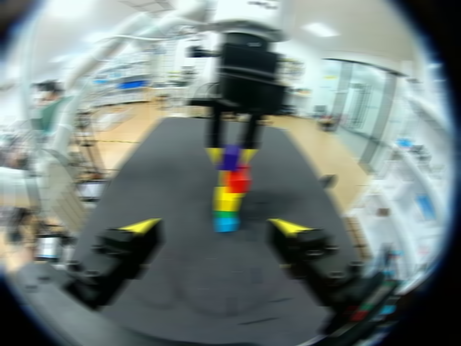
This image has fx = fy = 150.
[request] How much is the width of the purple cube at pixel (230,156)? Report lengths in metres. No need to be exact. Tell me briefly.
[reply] Best guess: 0.03 metres.
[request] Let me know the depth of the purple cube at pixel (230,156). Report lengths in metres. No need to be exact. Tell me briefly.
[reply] Around 0.22 metres.
